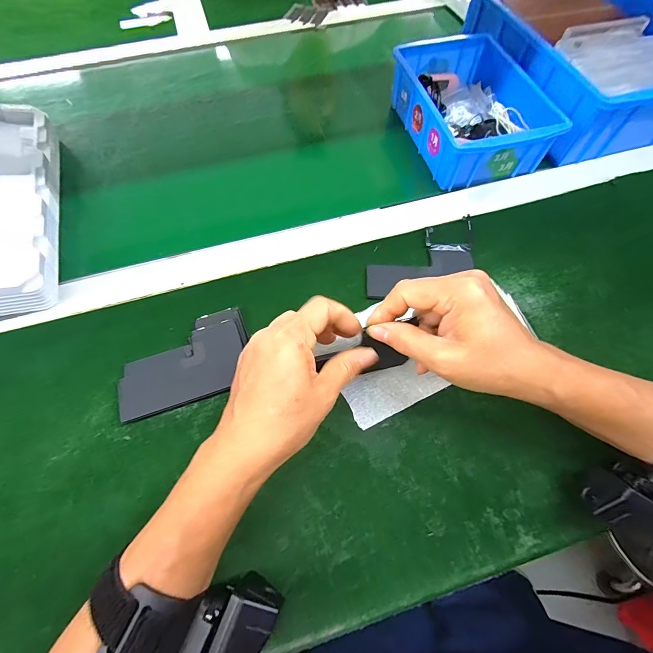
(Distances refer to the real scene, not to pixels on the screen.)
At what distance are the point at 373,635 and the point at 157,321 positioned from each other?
36.2 centimetres

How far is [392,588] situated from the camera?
0.763 ft

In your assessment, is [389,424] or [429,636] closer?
[389,424]

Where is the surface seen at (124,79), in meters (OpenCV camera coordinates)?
(-0.297, -0.362, 0.503)

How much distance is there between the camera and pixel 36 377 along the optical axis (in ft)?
1.019

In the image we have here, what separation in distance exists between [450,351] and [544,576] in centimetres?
110.8

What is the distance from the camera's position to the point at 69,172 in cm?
43.2

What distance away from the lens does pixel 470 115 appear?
432 mm

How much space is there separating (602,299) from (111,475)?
470 millimetres

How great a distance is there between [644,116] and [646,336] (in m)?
0.248

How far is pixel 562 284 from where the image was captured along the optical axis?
342 millimetres

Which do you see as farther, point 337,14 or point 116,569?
point 337,14

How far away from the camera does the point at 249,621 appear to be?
0.634 feet

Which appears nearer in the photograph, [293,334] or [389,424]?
[293,334]

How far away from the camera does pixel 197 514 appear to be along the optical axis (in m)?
0.189

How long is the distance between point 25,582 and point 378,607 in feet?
0.793

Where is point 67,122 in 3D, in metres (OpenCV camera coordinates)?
(-0.355, -0.279, 0.470)

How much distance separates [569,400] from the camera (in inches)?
8.40

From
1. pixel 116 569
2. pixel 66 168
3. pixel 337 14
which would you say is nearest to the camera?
pixel 116 569

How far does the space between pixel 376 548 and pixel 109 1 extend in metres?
0.919

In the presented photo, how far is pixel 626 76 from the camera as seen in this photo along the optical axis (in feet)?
1.215

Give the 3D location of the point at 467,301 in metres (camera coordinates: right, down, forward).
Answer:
(0.085, -0.015, 0.208)

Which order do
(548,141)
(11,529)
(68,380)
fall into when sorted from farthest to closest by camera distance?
(548,141), (68,380), (11,529)
